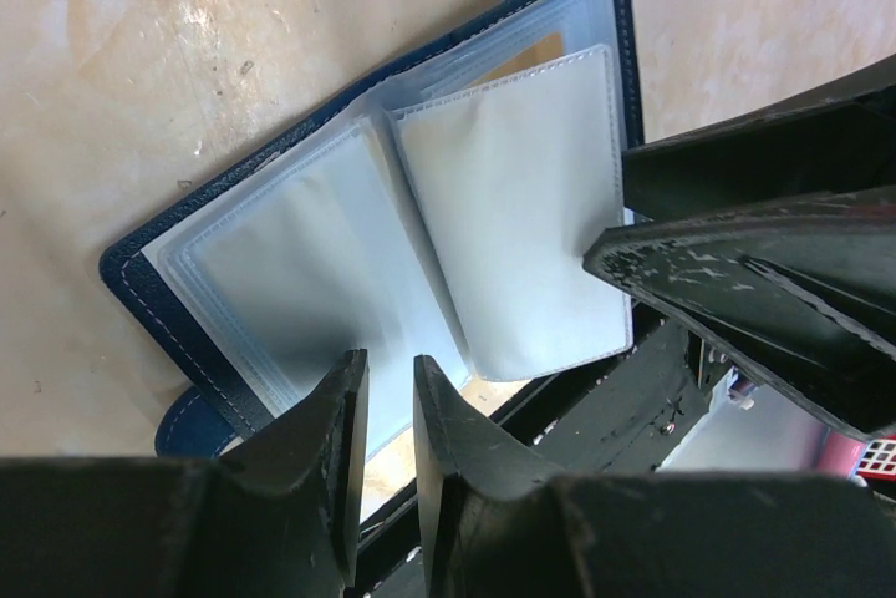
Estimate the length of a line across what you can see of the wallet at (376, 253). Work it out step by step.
Actual span ≈ 12.5 cm
Edges: (161, 344), (619, 153)
Apparent span = √((619 − 161)² + (344 − 153)²) = 496 px
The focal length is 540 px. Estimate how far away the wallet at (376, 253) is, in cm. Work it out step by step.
Depth = focal length × actual span / apparent span = 540 × 12.5 / 496 = 13.6 cm
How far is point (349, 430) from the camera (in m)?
0.101
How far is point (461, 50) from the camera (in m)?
0.133
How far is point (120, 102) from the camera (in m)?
0.104
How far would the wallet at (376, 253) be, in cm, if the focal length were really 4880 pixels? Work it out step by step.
Depth = focal length × actual span / apparent span = 4880 × 12.5 / 496 = 123.0 cm
